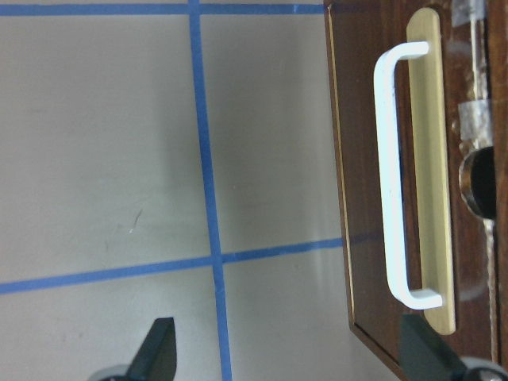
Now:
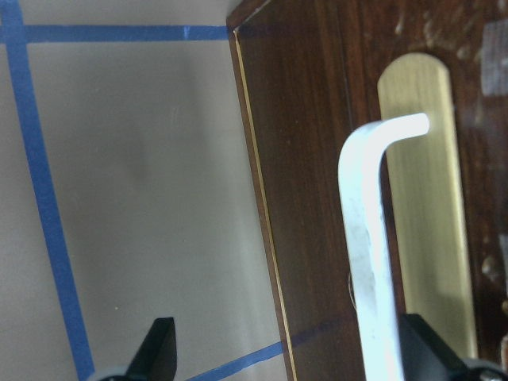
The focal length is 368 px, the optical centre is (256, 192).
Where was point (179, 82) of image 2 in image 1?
[288, 43]
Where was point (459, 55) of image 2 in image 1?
[444, 7]
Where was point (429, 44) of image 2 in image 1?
[432, 2]
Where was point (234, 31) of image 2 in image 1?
[328, 7]
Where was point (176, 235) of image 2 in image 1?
[276, 146]
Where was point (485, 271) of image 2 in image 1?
[452, 128]
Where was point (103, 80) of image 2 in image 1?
[240, 39]
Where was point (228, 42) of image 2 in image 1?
[323, 15]
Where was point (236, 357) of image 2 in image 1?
[308, 240]
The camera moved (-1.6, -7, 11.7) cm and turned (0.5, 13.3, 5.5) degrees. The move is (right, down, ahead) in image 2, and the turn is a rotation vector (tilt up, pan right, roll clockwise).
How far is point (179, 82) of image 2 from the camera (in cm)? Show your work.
In image 1: (288, 43)
Lens distortion: small
With the camera's turn undone = (288, 43) rotated by (-0.5, -13.3, -5.5) degrees = (188, 47)
Disparity in y = 47 - 82 = -35 px
Pixels from centre = 47 - 192 = -145 px
Depth = (focal length × move down - pixels from centre × move ahead) / disparity = (368 × (-7) - (-145) × 11.7) / (-35) = (-2576 - (-1696.5)) / (-35) = -879.5 / (-35) = 25.1 cm
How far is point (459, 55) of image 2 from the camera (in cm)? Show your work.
In image 1: (444, 7)
Lens distortion: small
With the camera's turn undone = (444, 7) rotated by (-0.5, -13.3, -5.5) degrees = (329, 13)
Disparity in x = 329 - 459 = -130 px
Pixels from centre = 329 - 256 = 73 px
Depth = (focal length × move right - pixels from centre × move ahead) / disparity = (368 × (-1.6) - 73 × 11.7) / (-130) = (-588.8 - 854.1) / (-130) = -1442.9 / (-130) = 11.1 cm
